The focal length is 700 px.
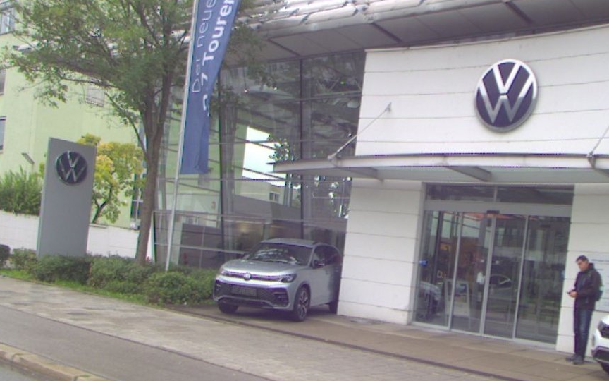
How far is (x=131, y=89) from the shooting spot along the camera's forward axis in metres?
15.7

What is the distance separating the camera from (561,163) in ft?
37.7

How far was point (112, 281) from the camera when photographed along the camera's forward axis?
17.2 metres

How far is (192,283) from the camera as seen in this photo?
15920 mm

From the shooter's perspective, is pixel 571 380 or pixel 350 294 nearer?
pixel 571 380

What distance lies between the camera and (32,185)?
32812 mm

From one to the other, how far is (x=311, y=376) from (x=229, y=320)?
5.41m

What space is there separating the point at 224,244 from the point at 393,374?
45.9 ft

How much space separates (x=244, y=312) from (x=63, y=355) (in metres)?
6.87

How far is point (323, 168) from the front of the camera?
1525 cm

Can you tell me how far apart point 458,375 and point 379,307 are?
6115mm

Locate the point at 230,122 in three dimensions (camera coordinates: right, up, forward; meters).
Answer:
(-2.28, 2.01, 22.80)

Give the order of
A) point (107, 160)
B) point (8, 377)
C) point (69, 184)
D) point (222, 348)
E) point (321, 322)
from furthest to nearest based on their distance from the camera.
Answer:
point (107, 160)
point (69, 184)
point (321, 322)
point (222, 348)
point (8, 377)

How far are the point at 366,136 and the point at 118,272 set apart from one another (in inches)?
269

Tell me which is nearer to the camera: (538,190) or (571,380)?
(571,380)

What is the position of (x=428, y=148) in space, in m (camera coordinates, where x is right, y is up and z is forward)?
(2.78, 0.88, 15.46)

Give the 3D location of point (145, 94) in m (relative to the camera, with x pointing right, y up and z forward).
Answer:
(-4.02, 2.28, 18.71)

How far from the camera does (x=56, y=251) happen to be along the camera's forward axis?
2009 centimetres

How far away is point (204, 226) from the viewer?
85.9 feet

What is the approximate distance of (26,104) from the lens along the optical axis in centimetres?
3977

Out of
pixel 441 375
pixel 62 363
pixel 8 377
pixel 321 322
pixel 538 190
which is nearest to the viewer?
pixel 8 377

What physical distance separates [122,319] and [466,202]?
7.35 meters
